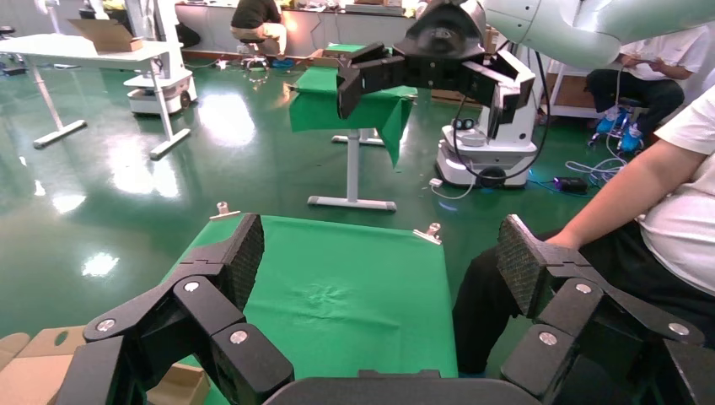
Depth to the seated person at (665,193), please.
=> It's 0.68 meters away.
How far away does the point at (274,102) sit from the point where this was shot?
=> The point at (274,102) sits about 4.27 meters away.
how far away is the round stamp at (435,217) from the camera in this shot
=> I'd need a view that shows the round stamp, and this one doesn't.
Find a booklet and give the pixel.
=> I'd need a view that shows the booklet, and this one doesn't.
